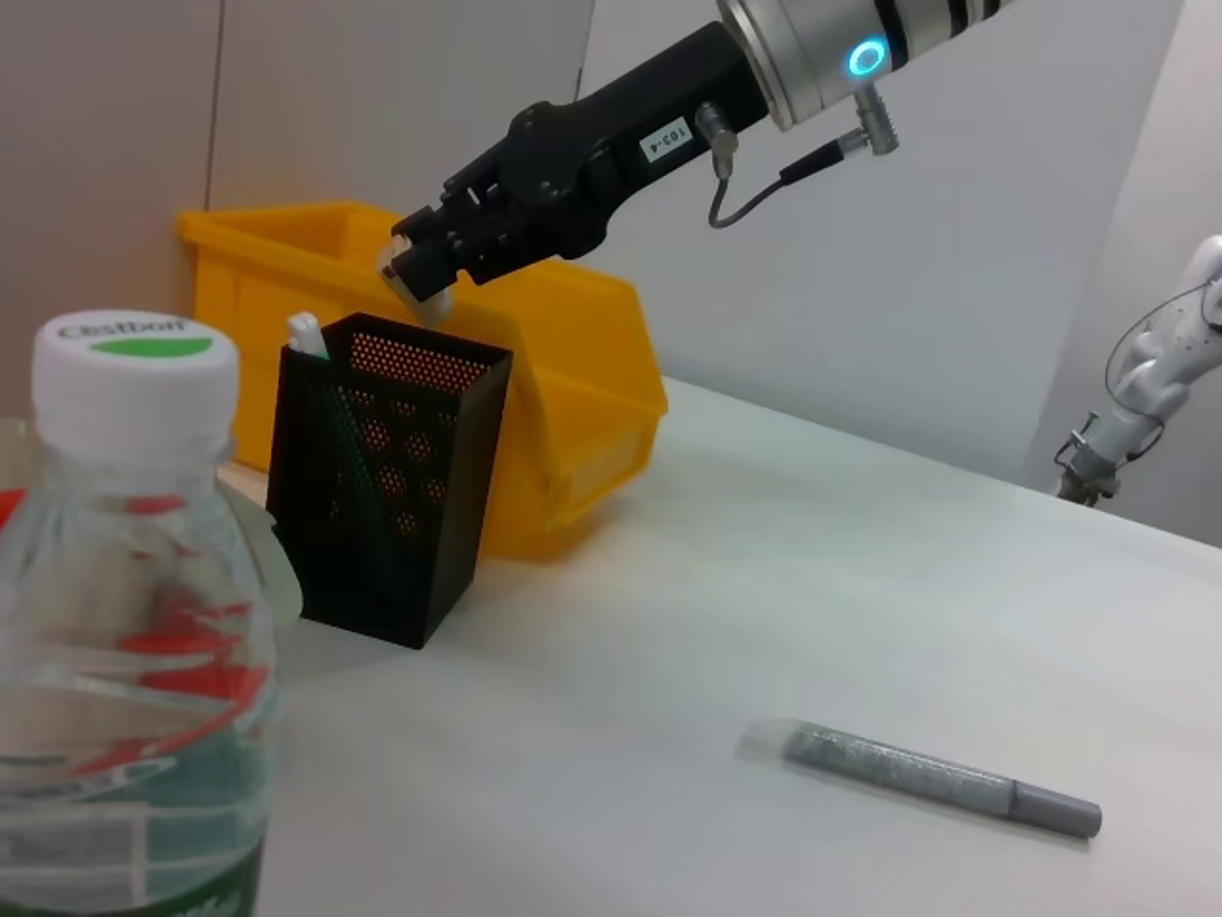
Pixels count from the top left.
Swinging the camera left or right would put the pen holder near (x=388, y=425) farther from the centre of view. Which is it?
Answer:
right
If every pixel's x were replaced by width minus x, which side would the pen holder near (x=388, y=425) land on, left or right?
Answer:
right
